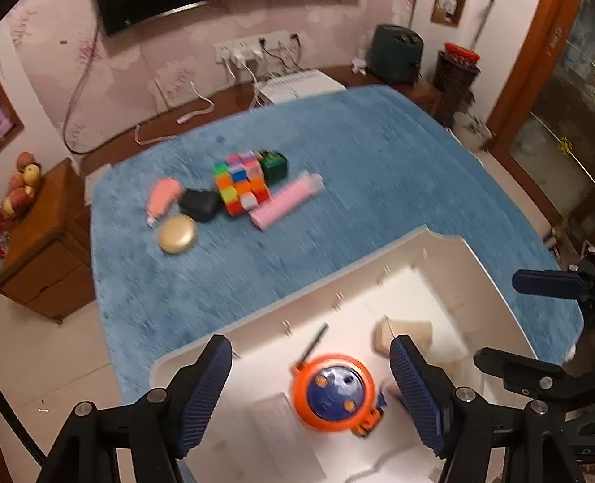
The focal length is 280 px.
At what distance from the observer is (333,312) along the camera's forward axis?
0.940 feet

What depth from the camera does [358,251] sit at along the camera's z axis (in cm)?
32.7

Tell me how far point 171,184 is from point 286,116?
0.24 meters

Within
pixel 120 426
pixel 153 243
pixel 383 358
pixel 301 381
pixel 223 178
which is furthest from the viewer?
pixel 153 243

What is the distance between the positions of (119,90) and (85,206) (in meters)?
0.49

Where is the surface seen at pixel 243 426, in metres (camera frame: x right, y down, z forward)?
(-0.056, 0.183, 0.225)

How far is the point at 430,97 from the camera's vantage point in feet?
3.80

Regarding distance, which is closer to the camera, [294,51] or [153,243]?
[153,243]

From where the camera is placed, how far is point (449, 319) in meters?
0.28

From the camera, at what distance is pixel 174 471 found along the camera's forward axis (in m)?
0.04

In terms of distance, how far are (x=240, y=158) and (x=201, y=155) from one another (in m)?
0.12

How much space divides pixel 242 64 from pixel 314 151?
2.753 ft

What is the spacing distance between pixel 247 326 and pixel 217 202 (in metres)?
0.19

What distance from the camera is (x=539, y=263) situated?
1.041 feet

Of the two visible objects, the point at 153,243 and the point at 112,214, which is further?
the point at 112,214

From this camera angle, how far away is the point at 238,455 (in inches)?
8.19

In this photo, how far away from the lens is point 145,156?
0.42 meters

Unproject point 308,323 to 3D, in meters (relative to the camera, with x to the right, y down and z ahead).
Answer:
(0.011, 0.085, 0.279)

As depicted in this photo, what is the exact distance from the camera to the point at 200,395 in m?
0.08

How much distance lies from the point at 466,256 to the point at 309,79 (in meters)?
1.08

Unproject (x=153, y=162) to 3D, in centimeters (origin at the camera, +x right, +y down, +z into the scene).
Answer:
(-24.7, -14.1, 41.5)

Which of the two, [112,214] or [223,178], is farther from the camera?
[112,214]

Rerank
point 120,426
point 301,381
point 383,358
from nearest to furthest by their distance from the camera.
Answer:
point 120,426, point 301,381, point 383,358
